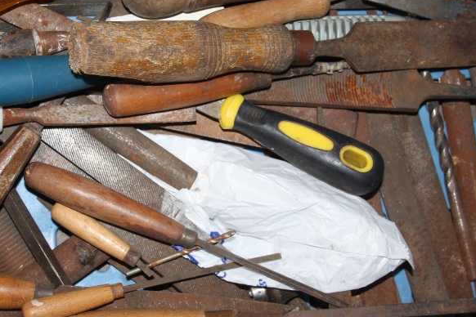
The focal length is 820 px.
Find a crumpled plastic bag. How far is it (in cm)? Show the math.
Location: (283, 219)
Edge pixels: (148, 136), (393, 268)
Size in the image = √((393 − 148)² + (268 − 136)²) = 278 px
Physical size ≈ 20.7 cm
Distance = focal length × physical size ÷ size in the image = 820 × 20.7 ÷ 278 = 61.1 cm
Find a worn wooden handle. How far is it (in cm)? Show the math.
Location: (177, 50)
Edge pixels: (68, 48), (294, 50)
Size in the image = √((294 − 68)² + (50 − 48)²) = 226 px
Physical size ≈ 14.9 cm
Distance = focal length × physical size ÷ size in the image = 820 × 14.9 ÷ 226 = 54.1 cm
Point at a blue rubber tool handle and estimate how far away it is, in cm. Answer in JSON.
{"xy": [6, 83], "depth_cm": 54.7}
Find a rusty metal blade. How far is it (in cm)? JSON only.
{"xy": [370, 91], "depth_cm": 61.6}
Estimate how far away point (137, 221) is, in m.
0.577
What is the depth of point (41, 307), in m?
0.560
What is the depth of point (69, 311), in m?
0.567
